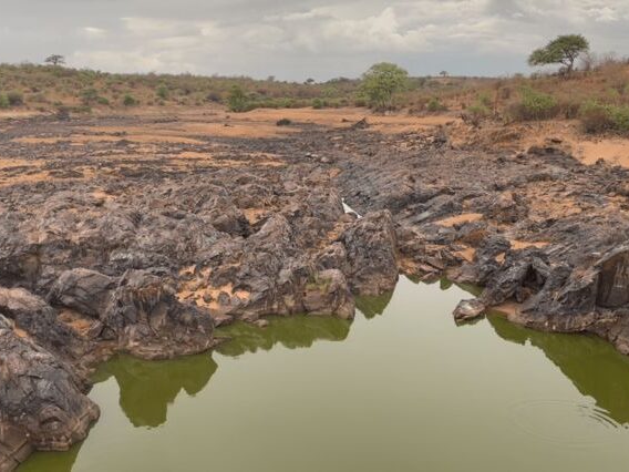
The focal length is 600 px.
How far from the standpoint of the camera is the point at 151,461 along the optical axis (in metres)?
10.3

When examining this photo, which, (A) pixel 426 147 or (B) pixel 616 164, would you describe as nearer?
(B) pixel 616 164

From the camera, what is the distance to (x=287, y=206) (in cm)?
2272

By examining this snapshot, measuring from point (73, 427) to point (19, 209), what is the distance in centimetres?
1335

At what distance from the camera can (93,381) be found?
1279cm

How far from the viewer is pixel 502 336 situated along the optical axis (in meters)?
15.2

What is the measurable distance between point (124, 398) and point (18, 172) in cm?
2229

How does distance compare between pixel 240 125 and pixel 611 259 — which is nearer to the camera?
pixel 611 259

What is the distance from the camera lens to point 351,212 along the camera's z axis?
89.5 ft

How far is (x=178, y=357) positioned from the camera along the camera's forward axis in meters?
13.7

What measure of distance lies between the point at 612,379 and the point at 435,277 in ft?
21.8

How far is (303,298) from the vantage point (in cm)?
1591

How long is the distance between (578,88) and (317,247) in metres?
33.0

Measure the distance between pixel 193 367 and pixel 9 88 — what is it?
76775mm

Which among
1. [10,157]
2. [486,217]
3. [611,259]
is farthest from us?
[10,157]

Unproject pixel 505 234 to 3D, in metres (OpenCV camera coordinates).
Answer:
(6.46, -0.06, 20.17)

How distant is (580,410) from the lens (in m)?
11.7

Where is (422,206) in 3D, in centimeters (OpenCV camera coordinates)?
(436, -119, 2416)

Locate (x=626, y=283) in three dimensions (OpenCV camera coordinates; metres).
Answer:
(7.28, 1.10, 13.86)

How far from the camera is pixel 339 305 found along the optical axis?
52.3 ft

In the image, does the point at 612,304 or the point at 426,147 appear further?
the point at 426,147

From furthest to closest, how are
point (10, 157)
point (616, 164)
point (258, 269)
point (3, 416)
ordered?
1. point (10, 157)
2. point (616, 164)
3. point (258, 269)
4. point (3, 416)

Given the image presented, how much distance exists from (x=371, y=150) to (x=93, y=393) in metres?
29.2
